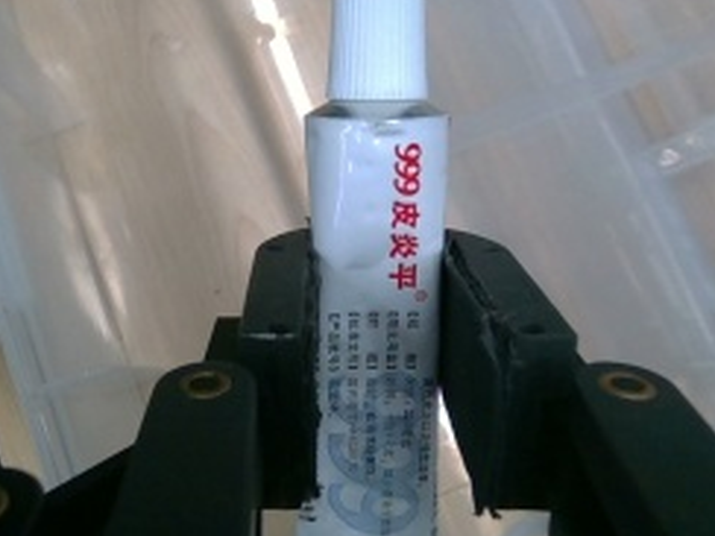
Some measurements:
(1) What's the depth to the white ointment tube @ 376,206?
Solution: 9.3 cm
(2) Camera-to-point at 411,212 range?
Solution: 9.3 cm
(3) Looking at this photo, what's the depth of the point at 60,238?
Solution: 27.6 cm
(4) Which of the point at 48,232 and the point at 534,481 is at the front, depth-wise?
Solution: The point at 534,481
